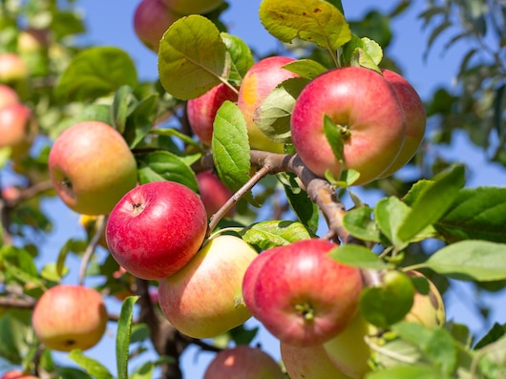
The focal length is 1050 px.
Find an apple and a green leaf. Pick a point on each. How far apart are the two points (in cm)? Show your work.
Apple: at (352, 120), depth: about 61.1 cm
Green leaf: at (192, 57), depth: about 74.0 cm
Gap in the image plane: about 10.9 cm
Depth gap = 74.0 - 61.1 = 12.9 cm
Total distance = sqrt(gap in the image plane^2 + depth gap^2) = sqrt(10.9^2 + 12.9^2) = 16.9 cm
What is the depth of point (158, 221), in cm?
64.3
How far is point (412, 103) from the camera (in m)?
0.666
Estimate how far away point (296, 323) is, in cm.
55.4
